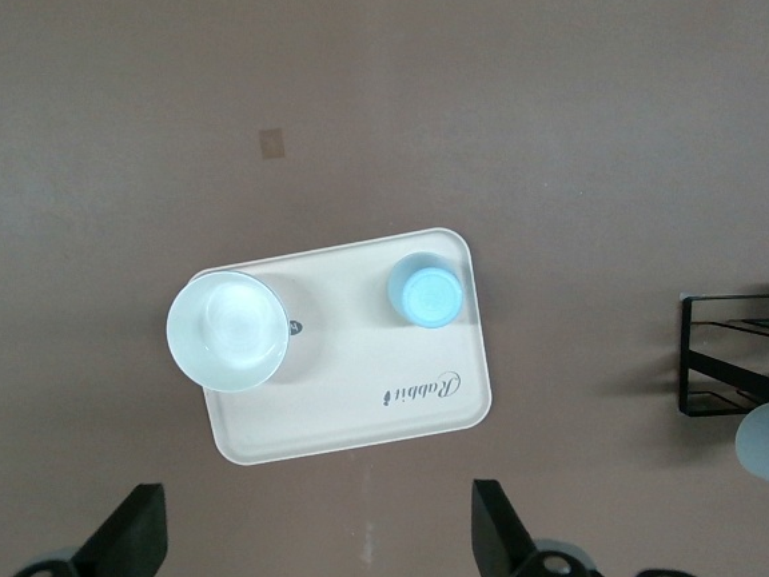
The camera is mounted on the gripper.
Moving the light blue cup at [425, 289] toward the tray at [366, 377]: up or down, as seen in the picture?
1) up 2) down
2)
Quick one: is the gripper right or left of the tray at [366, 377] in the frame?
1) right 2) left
2)
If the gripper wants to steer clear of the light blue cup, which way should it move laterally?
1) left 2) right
1)
